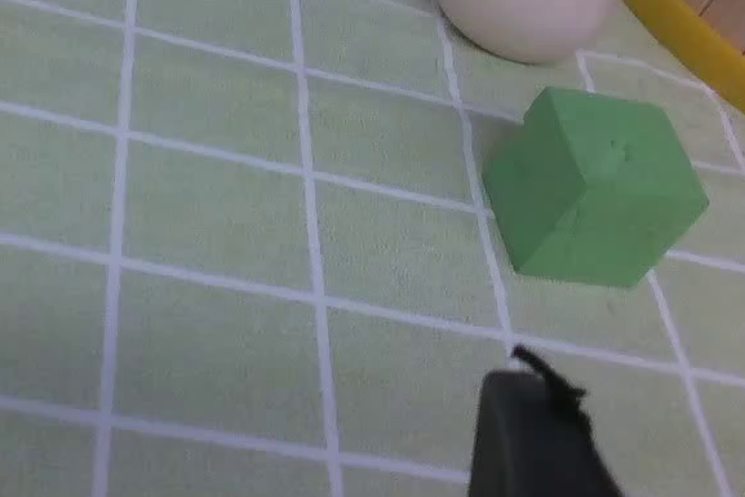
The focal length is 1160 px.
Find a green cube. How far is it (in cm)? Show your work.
Position in the image: (593, 183)
Endpoints: (481, 171), (707, 208)
Size in the image = sqrt((707 - 481)**2 + (208 - 171)**2) = 229 px
Physical size ~ 5.7 cm
Depth = focal length * physical size / size in the image = 1160 * 5.7 / 229 = 28.9 cm
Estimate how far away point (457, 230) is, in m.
0.304
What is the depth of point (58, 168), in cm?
27.0
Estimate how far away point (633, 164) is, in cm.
28.4
